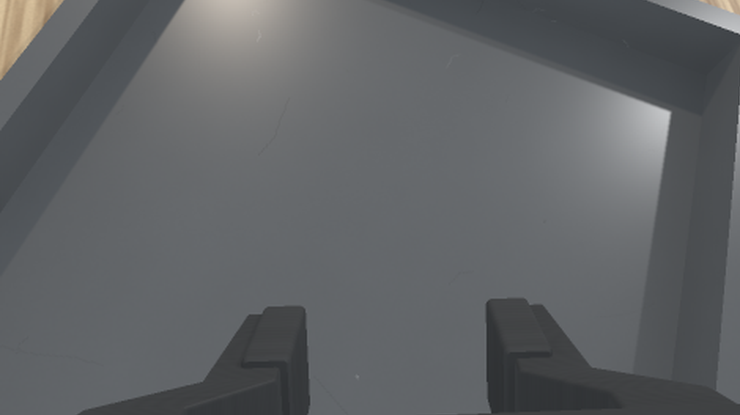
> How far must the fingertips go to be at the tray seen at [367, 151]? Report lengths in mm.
64
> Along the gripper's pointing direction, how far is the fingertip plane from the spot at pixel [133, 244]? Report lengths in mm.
36
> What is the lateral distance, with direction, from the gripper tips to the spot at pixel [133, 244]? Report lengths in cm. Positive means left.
5.9
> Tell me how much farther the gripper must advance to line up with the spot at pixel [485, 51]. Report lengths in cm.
8.3
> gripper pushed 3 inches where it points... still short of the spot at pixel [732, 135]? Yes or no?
No.
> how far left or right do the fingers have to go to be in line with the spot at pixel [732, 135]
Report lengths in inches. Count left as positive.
-3.3
